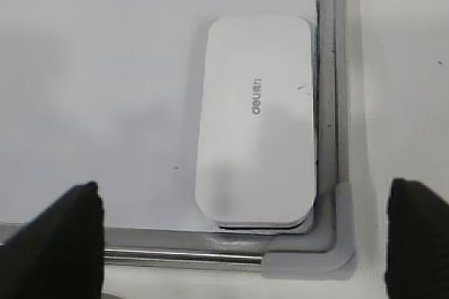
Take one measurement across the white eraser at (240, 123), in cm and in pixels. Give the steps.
Real span: about 5.8 cm
Opposite edges: (199, 123), (313, 123)
Span in the image = 313 - 199 = 114 px
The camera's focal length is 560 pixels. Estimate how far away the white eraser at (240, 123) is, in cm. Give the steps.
Depth = focal length * real span / span in the image = 560 * 5.8 / 114 = 28.5 cm
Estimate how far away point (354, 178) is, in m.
0.31
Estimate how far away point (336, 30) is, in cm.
35.8
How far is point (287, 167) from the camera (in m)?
0.28
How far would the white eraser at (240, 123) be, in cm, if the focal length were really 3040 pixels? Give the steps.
Depth = focal length * real span / span in the image = 3040 * 5.8 / 114 = 154.7 cm
